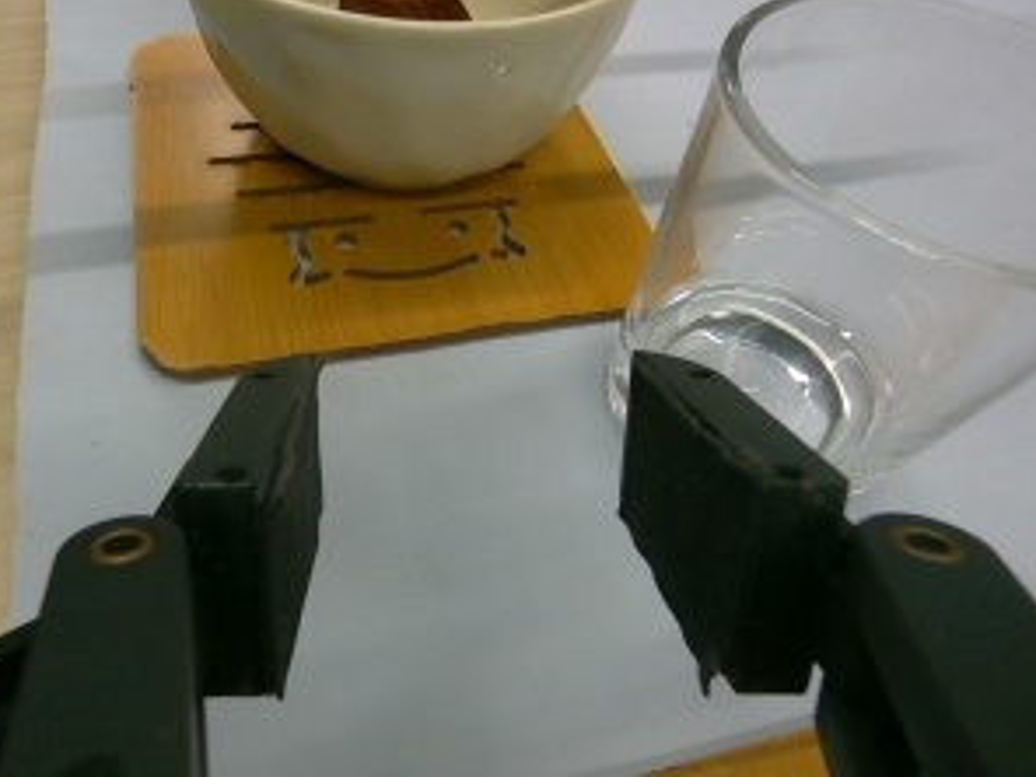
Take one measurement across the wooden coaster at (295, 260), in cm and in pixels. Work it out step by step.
True span ≈ 13.9 cm
Edge pixels: (138, 205), (624, 191)
Span in pixels = √((624 − 138)² + (205 − 191)²) = 486 px
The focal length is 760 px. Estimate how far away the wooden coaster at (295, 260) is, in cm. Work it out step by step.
Distance = focal length × true span ÷ span in pixels = 760 × 13.9 ÷ 486 = 21.7 cm
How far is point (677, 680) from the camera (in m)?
0.147
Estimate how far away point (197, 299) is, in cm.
19.1
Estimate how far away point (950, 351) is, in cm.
11.0
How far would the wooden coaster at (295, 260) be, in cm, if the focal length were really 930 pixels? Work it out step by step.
Distance = focal length × true span ÷ span in pixels = 930 × 13.9 ÷ 486 = 26.6 cm
